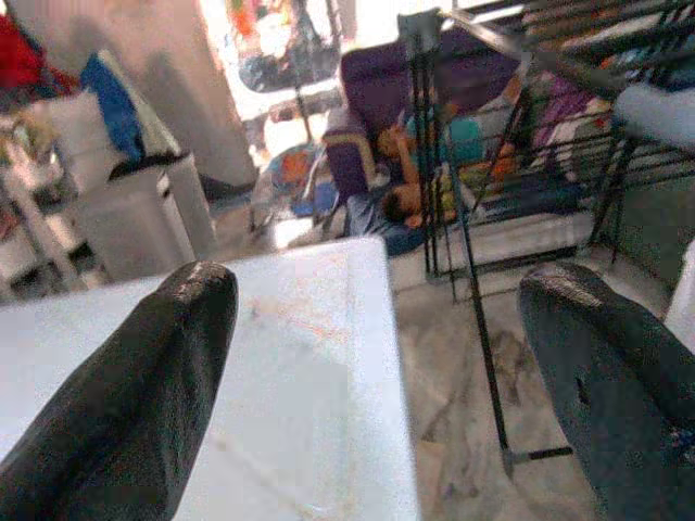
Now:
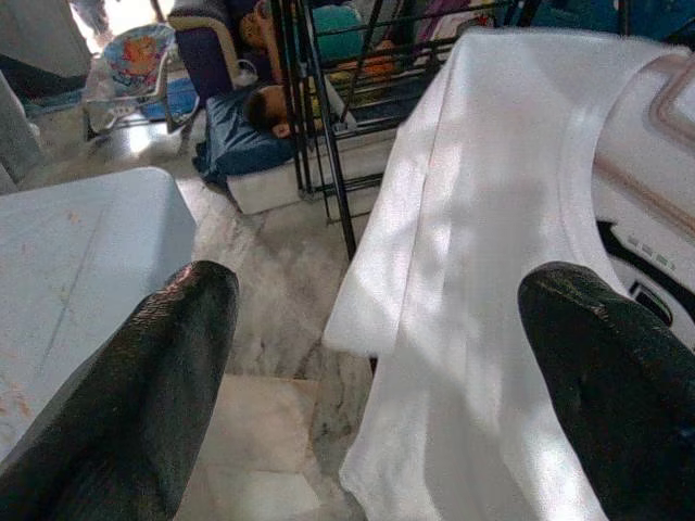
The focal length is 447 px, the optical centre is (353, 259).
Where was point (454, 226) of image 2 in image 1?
hidden
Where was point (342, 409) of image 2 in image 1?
[468, 472]
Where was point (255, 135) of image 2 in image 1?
[390, 225]
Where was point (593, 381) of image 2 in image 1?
on the gripper
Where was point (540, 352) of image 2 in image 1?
on the gripper
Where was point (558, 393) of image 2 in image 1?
on the gripper
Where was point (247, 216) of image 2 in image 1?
hidden
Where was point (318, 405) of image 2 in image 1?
[445, 466]
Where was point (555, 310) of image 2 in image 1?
on the gripper
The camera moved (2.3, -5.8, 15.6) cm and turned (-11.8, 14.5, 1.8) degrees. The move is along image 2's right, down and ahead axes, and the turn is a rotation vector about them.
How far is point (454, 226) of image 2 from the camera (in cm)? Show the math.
Match in image 1: hidden, so can't triangulate
Depth by eye ≈ 32.6 cm
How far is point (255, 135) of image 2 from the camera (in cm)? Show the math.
Match in image 1: (390, 225)
Lens distortion: small
With the camera's turn undone = (390, 225) rotated by (11.8, -14.5, -1.8) degrees = (272, 129)
Parallax in x = 272 - 255 = 17 px
Pixels from centre = 272 - 353 = -81 px
Depth = (focal length * move right - pixels from centre * move ahead) / parallax = (447 * 2.3 - (-81) * 15.6) / 17 = (1028.1 - (-1263.6)) / 17 = 2291.7 / 17 = 134.8 cm
